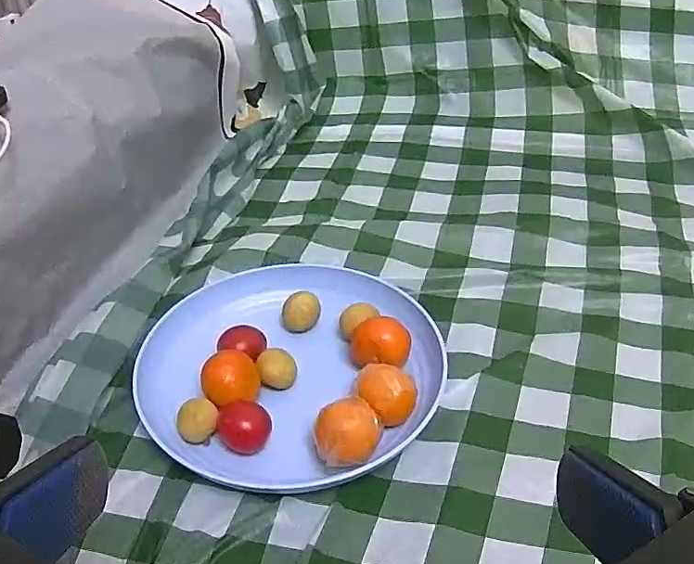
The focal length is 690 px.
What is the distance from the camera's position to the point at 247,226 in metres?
0.575

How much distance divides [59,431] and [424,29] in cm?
55.5

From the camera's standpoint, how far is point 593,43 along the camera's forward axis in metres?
0.674

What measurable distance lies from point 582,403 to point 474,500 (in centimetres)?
10.2

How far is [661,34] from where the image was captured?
657 millimetres

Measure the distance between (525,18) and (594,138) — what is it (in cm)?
14.3

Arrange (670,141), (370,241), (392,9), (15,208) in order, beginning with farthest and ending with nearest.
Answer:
(392,9)
(670,141)
(370,241)
(15,208)

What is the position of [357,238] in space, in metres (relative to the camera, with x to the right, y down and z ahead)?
(0.008, -0.034, 0.548)

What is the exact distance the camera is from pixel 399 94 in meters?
0.747

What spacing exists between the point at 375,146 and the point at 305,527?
16.76 inches

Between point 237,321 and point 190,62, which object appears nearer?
point 237,321

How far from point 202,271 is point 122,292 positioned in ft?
0.206

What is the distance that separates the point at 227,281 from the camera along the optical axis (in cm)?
49.4

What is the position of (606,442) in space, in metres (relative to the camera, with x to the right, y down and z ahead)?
(0.156, 0.096, 0.391)

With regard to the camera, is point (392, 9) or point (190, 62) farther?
point (392, 9)

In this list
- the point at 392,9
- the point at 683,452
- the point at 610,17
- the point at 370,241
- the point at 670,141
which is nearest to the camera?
the point at 683,452

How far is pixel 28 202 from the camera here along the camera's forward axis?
0.449 metres

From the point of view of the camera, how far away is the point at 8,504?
0.090 metres

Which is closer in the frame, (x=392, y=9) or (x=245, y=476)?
(x=245, y=476)

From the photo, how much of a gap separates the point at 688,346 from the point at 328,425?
263mm

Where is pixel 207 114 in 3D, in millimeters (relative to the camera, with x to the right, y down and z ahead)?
(-141, -170, 684)

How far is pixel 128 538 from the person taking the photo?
35.7 centimetres

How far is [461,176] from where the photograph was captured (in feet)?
2.086
